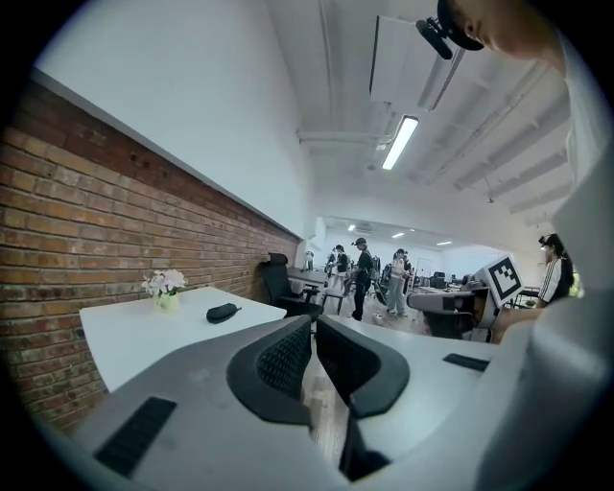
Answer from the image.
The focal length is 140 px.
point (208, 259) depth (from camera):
3.1 feet
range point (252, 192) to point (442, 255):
19.6 feet
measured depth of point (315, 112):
6.0 feet
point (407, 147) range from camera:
7.2 feet
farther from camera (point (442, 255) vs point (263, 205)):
point (442, 255)
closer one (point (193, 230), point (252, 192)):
point (193, 230)
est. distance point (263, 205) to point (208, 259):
2.4 feet
